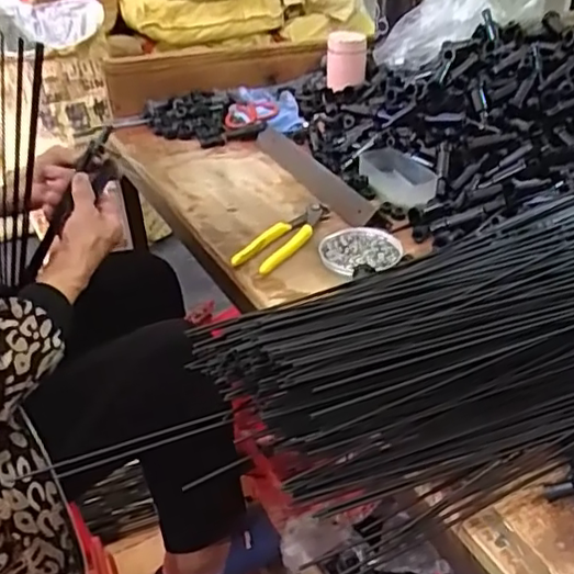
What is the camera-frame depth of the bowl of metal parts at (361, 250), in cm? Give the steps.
Edges: (321, 260), (400, 241)
Actual size across the view ≈ 9.1 cm
Apparent size = √((400 − 321)² + (260 − 241)²) = 81 px
Focal length ≈ 660 px
Depth = focal length × actual size / apparent size = 660 × 9.1 / 81 = 74.1 cm
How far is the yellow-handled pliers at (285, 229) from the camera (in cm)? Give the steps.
Edges: (230, 260), (329, 210)
Actual size across the view ≈ 12.9 cm
Apparent size = √((329 − 230)² + (260 − 210)²) = 111 px
Depth = focal length × actual size / apparent size = 660 × 12.9 / 111 = 76.7 cm
